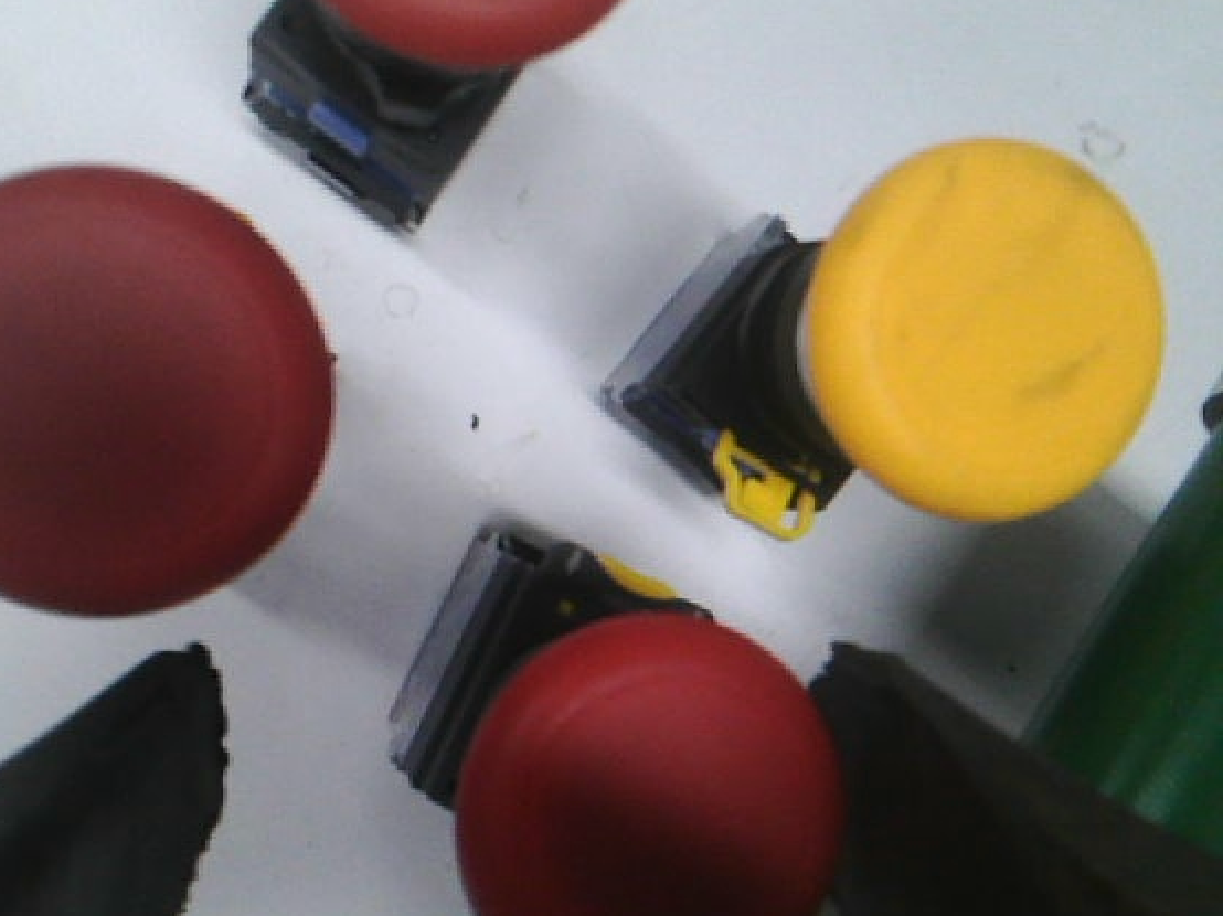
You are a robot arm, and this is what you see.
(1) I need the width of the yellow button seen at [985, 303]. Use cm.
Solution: About 3.7 centimeters
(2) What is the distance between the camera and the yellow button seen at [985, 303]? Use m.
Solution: About 0.107 meters
